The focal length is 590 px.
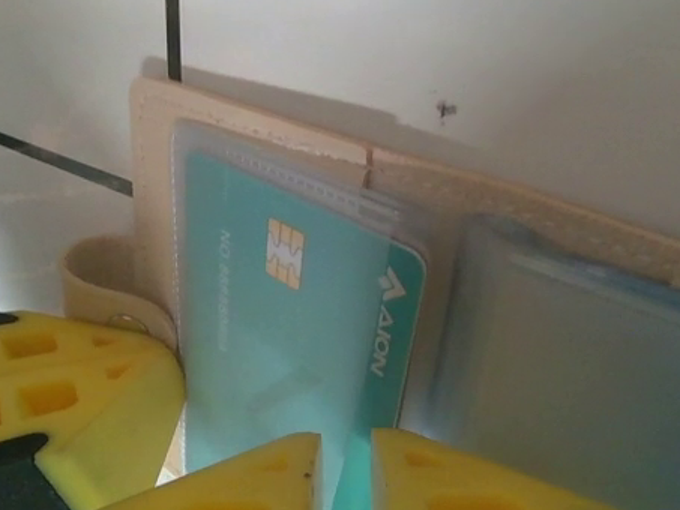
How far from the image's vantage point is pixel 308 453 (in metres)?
0.081

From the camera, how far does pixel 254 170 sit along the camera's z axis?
0.103m

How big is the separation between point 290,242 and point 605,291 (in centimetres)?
5.0

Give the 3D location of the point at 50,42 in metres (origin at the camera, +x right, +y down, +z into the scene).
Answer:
(-0.068, -0.050, 0.136)

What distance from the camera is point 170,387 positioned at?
131mm

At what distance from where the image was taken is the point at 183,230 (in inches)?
4.68

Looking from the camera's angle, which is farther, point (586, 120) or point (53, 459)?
point (53, 459)

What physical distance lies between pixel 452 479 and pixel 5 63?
14.8 cm

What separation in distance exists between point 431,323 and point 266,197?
0.116 ft

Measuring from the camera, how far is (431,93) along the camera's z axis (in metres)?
0.085

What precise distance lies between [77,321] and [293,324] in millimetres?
62

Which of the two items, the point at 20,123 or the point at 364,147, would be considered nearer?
the point at 364,147

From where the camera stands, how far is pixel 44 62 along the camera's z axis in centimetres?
13.9

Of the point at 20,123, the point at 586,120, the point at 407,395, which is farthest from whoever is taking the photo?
the point at 20,123

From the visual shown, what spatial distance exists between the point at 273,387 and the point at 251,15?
0.221 ft

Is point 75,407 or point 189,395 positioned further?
point 189,395

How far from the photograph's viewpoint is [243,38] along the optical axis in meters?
0.102

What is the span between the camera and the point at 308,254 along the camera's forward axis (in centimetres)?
9.9

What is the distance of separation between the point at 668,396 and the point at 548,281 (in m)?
0.020

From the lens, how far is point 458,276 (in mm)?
87

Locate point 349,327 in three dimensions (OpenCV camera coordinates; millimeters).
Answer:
(1, 12, 98)

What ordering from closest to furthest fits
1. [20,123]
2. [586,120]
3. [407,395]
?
[586,120] → [407,395] → [20,123]

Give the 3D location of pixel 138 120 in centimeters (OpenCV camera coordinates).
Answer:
(-4.3, -2.8, 12.4)
